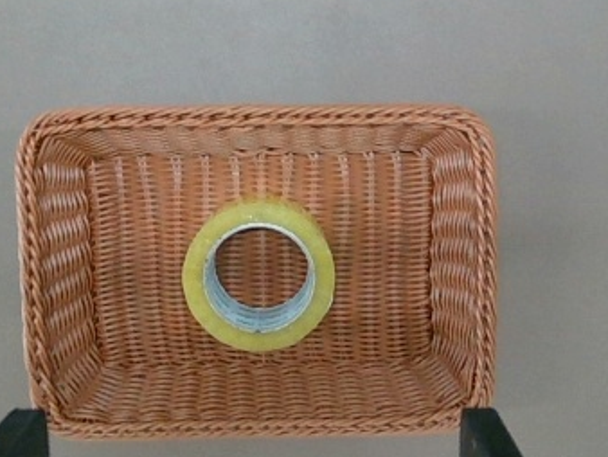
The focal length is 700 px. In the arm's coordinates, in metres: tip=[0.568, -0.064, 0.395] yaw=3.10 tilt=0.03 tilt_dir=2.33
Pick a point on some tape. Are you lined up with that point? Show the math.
Tape: pixel (249, 328)
Spot straight below the gripper: (278, 185)
Gap right in the picture ≈ -0.023 m
Gap up in the picture ≈ -0.101 m
Picture right, in the arm's axes = (cos(yaw), sin(yaw)) = (cos(3.10), sin(3.10)) = (-0.999, 0.042)
Picture up, in the arm's axes = (-sin(yaw), cos(yaw)) = (-0.042, -0.999)
Move = gap right × picture right + gap up × picture up = -0.023 × (-0.999, 0.042) + (-0.101) × (-0.042, -0.999) = (0.027, 0.100) m
Target = tip + move = (0.568, -0.064) + (0.027, 0.100) = (0.595, 0.036) m
Distance to move = √(0.027² + 0.100²) = 0.104 m
Lined up (within 0.02 m)? 0.104 ≥ 0.02, so no
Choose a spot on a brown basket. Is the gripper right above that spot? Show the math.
Brown basket: pixel (121, 184)
Spot straight below the gripper: (278, 185)
Gap right in the picture ≈ -0.124 m
Gap up in the picture ≈ 0.003 m
Picture right, in the arm's axes = (cos(yaw), sin(yaw)) = (cos(3.10), sin(3.10)) = (-0.999, 0.042)
Picture up, in the arm's axes = (-sin(yaw), cos(yaw)) = (-0.042, -0.999)
Move = gap right × picture right + gap up × picture up = -0.124 × (-0.999, 0.042) + 0.003 × (-0.042, -0.999) = (0.124, -0.008) m
Target = tip + move = (0.568, -0.064) + (0.124, -0.008) = (0.692, -0.072) m
Distance to move = √(0.124² + (-0.008)²) = 0.124 m
Lined up (within 0.02 m)? 0.124 ≥ 0.02, so no
